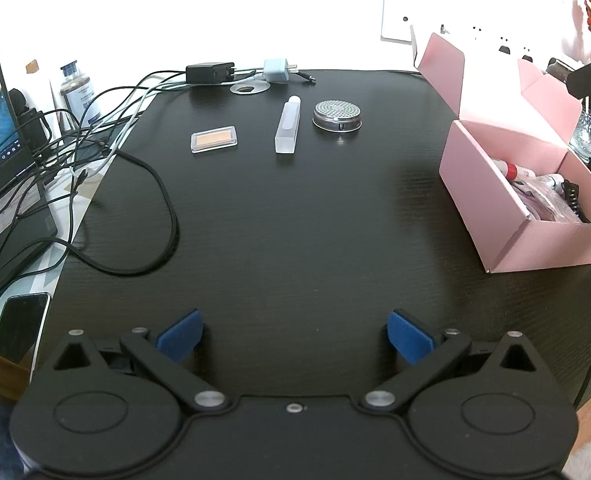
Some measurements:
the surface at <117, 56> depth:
37.6cm
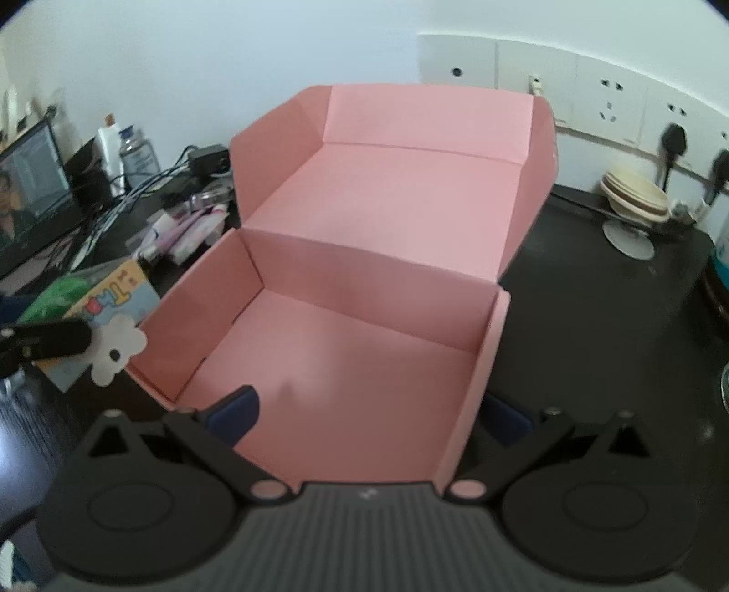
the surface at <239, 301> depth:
21.1cm
